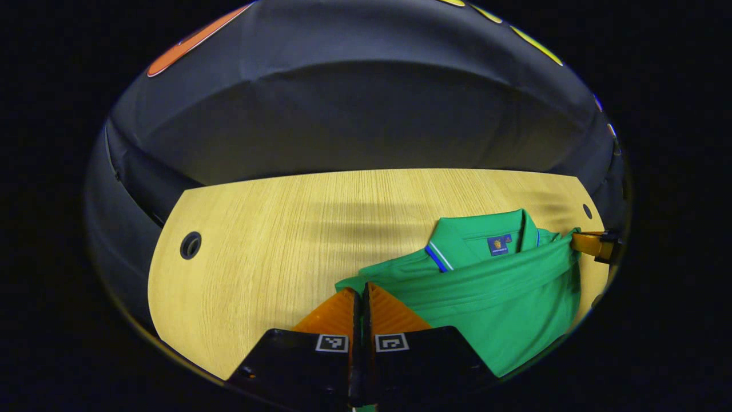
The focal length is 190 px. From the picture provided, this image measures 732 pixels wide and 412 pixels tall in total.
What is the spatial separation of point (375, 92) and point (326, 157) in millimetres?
119

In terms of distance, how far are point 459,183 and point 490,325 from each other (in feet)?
0.75

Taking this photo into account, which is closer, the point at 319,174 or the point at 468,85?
the point at 468,85

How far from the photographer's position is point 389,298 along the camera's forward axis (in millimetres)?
118

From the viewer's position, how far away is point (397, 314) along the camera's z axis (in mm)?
97

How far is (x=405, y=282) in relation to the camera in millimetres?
167

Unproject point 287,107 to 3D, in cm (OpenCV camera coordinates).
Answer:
(-8.7, -13.0, 16.4)

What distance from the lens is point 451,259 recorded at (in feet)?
0.58

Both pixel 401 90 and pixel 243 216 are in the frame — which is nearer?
pixel 401 90

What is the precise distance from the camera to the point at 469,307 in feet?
0.47

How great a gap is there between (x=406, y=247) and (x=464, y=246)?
70 millimetres

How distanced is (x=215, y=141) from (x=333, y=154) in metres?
0.18

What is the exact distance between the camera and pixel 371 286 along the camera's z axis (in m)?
0.14

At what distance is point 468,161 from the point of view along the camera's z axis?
0.25 meters

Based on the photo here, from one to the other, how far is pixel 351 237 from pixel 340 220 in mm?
28

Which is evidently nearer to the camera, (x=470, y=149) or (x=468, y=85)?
(x=468, y=85)

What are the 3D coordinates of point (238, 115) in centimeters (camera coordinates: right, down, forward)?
(-15.6, -13.0, 15.6)

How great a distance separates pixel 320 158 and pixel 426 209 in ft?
0.53

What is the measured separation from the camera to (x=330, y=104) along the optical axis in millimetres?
168

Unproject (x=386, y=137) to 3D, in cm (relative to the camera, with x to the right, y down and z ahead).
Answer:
(2.7, -10.1, 21.1)

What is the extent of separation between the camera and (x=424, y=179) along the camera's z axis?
25.8 cm
